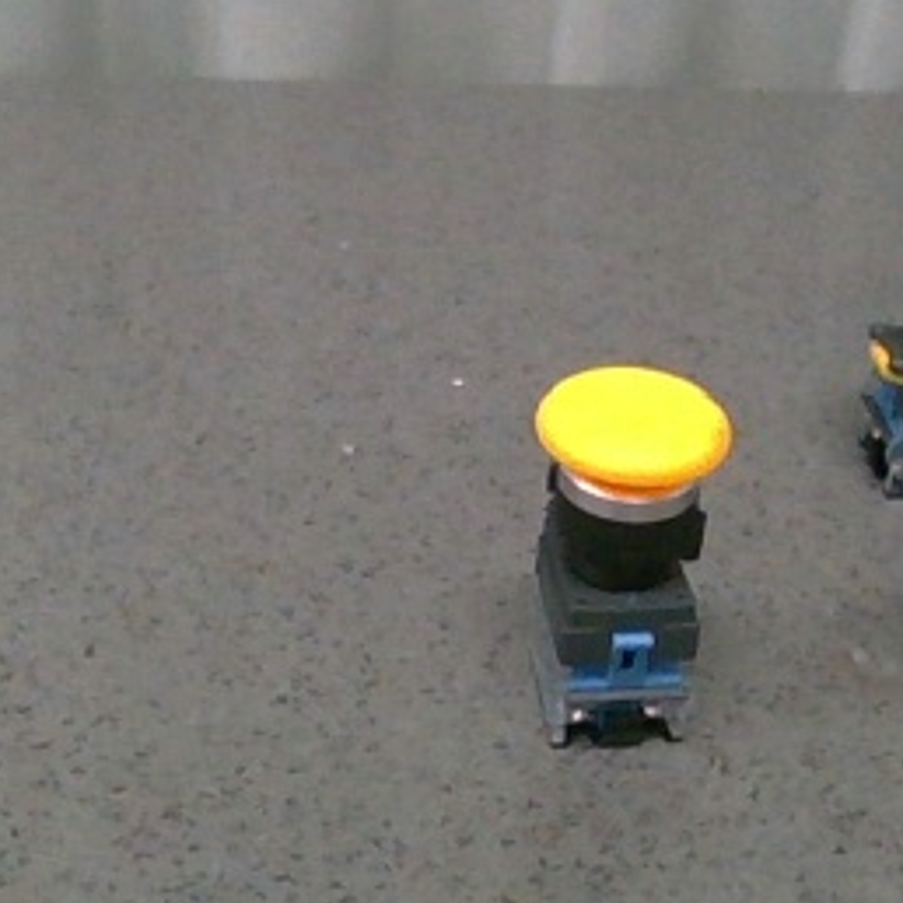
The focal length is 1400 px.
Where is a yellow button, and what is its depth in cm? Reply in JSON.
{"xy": [621, 425], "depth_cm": 27.4}
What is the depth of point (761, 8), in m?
0.678
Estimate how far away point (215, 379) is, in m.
0.434
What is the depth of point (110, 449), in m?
0.399
